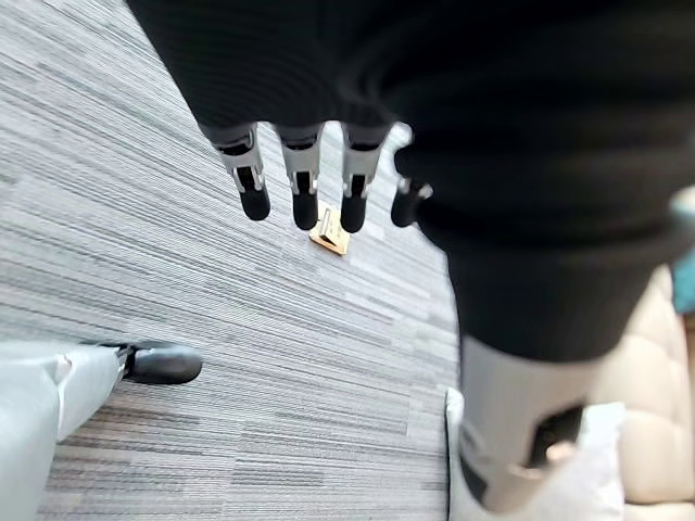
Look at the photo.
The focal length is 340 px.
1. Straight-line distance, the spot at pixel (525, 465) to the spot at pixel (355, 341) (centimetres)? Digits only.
74.9
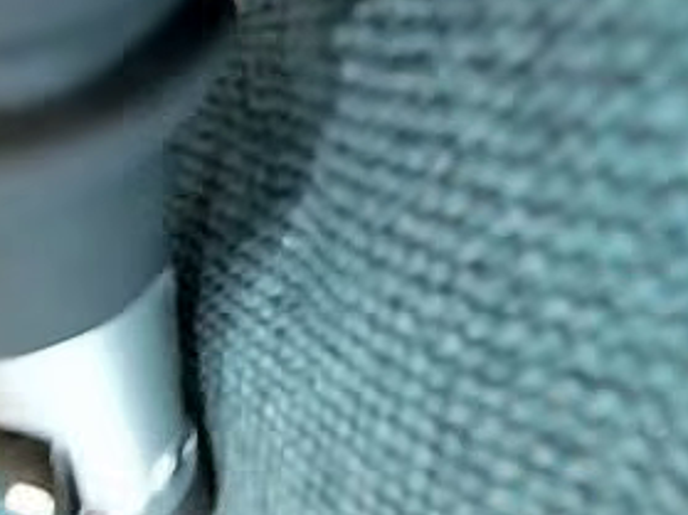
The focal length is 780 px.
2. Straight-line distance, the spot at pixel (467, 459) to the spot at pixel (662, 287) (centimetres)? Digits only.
2.0
